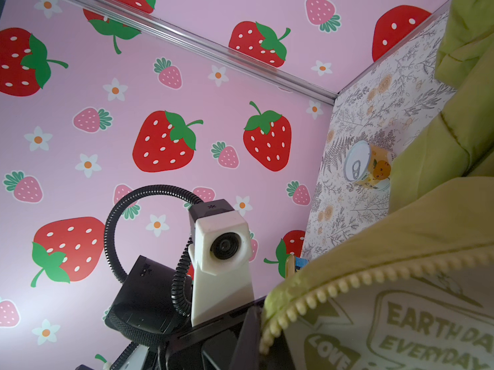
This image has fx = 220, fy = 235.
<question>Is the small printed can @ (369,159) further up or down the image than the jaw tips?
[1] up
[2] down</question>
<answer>1</answer>
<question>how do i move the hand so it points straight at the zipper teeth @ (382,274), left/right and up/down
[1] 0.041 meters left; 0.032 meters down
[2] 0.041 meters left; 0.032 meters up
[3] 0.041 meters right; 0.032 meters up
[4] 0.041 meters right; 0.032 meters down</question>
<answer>3</answer>
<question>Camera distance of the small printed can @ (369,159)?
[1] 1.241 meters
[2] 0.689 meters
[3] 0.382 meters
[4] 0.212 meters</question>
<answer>3</answer>
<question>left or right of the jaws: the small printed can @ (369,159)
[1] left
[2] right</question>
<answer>2</answer>
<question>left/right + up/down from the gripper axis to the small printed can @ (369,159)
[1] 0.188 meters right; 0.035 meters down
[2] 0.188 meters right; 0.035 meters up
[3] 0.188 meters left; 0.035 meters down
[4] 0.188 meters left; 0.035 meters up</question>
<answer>1</answer>
